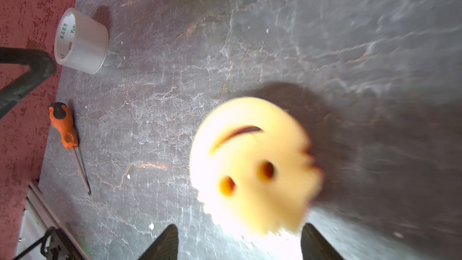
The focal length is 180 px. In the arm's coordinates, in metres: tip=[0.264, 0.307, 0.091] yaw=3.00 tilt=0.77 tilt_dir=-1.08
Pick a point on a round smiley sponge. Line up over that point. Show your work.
Round smiley sponge: at (256, 178)
Where the gripper would land: (260, 215)
Error right in the picture ≈ -0.003 m
Error up in the picture ≈ 0.024 m
Picture right, in the arm's axes = (cos(yaw), sin(yaw)) = (cos(3.00), sin(3.00)) = (-0.990, 0.141)
Picture up, in the arm's axes = (-sin(yaw), cos(yaw)) = (-0.141, -0.990)
Move = error right × picture right + error up × picture up = -0.003 × (-0.990, 0.141) + 0.024 × (-0.141, -0.990) = (0.000, -0.024) m
Target = tip + move = (0.264, 0.307) + (0.000, -0.024) = (0.264, 0.283) m
Length of the move = √(0.000² + (-0.024)²) = 0.024 m
Already lined up (within 0.02 m)? 0.024 ≥ 0.02, so no
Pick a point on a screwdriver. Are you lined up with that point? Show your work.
Screwdriver: at (60, 116)
Where the gripper would land: (260, 215)
Error right in the picture ≈ -0.412 m
Error up in the picture ≈ 0.117 m
Picture right, in the arm's axes = (cos(yaw), sin(yaw)) = (cos(3.00), sin(3.00)) = (-0.990, 0.141)
Picture up, in the arm's axes = (-sin(yaw), cos(yaw)) = (-0.141, -0.990)
Move = error right × picture right + error up × picture up = -0.412 × (-0.990, 0.141) + 0.117 × (-0.141, -0.990) = (0.391, -0.174) m
Target = tip + move = (0.264, 0.307) + (0.391, -0.174) = (0.655, 0.133) m
Length of the move = √(0.391² + (-0.174)²) = 0.428 m
Lined up (within 0.02 m)? 0.428 ≥ 0.02, so no
